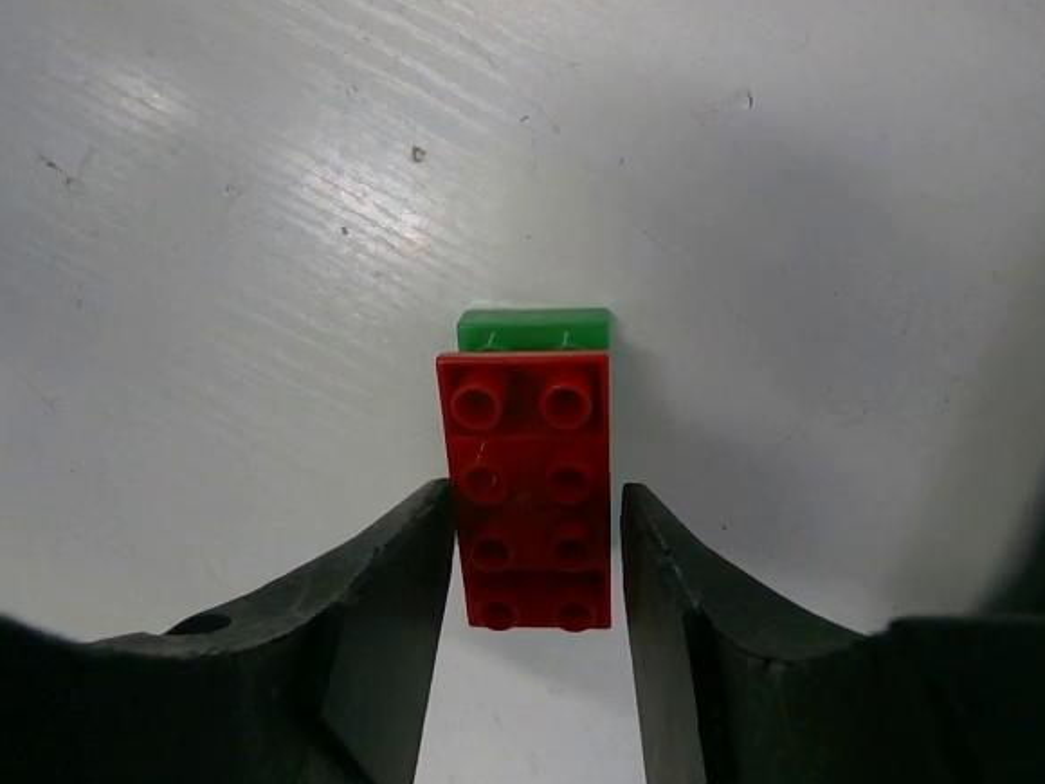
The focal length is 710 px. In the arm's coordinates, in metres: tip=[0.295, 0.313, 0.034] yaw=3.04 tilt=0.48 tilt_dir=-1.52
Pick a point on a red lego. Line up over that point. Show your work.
Red lego: at (523, 413)
Going straight down, the gripper lands at: (535, 498)
Gap right in the image ≈ -0.001 m
Gap up in the image ≈ 0.022 m
Image right, in the arm's axes = (cos(yaw), sin(yaw)) = (cos(3.04), sin(3.04)) = (-0.995, 0.101)
Image up, in the arm's axes = (-sin(yaw), cos(yaw)) = (-0.101, -0.995)
Move = gap right × image right + gap up × image up = -0.001 × (-0.995, 0.101) + 0.022 × (-0.101, -0.995) = (-0.001, -0.022) m
Goal = tip + move = (0.295, 0.313) + (-0.001, -0.022) = (0.294, 0.291) m
Distance to move = √((-0.001)² + (-0.022)²) = 0.022 m
Lined up already (within 0.02 m)? 0.022 ≥ 0.02, so no
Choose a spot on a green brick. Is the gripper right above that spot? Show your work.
Green brick: at (483, 328)
Going straight down, the gripper lands at: (535, 498)
Gap right in the image ≈ -0.012 m
Gap up in the image ≈ 0.035 m
Image right, in the arm's axes = (cos(yaw), sin(yaw)) = (cos(3.04), sin(3.04)) = (-0.995, 0.101)
Image up, in the arm's axes = (-sin(yaw), cos(yaw)) = (-0.101, -0.995)
Move = gap right × image right + gap up × image up = -0.012 × (-0.995, 0.101) + 0.035 × (-0.101, -0.995) = (0.008, -0.036) m
Goal = tip + move = (0.295, 0.313) + (0.008, -0.036) = (0.303, 0.277) m
Distance to move = √(0.008² + (-0.036)²) = 0.037 m
Lined up (within 0.02 m)? 0.037 ≥ 0.02, so no
